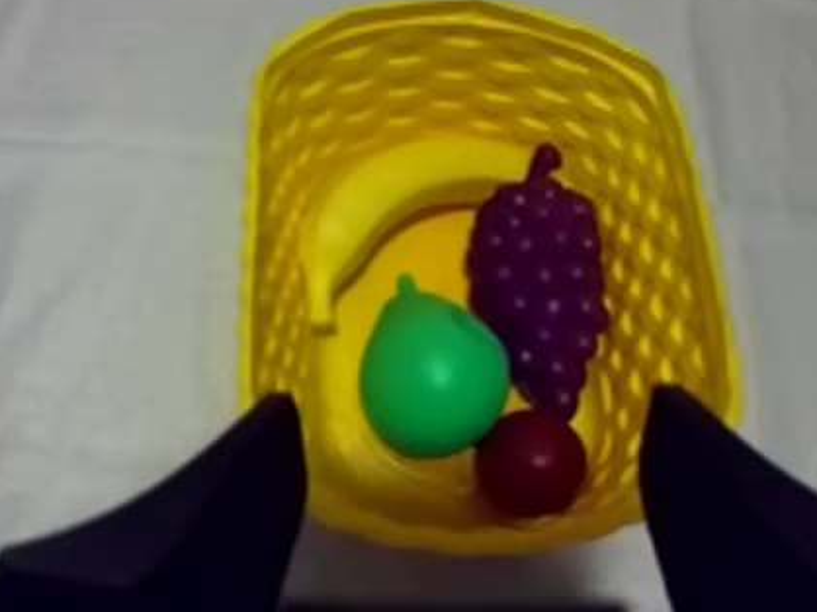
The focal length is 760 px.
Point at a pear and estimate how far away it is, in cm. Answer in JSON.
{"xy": [432, 374], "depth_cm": 28.9}
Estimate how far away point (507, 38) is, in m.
0.330
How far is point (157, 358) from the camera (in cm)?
32.6
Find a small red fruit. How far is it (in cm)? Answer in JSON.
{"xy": [530, 460], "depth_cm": 30.4}
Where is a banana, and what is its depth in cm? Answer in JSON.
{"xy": [362, 198], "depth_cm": 33.8}
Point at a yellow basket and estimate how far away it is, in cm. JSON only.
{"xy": [472, 24], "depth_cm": 32.1}
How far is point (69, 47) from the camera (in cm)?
38.3
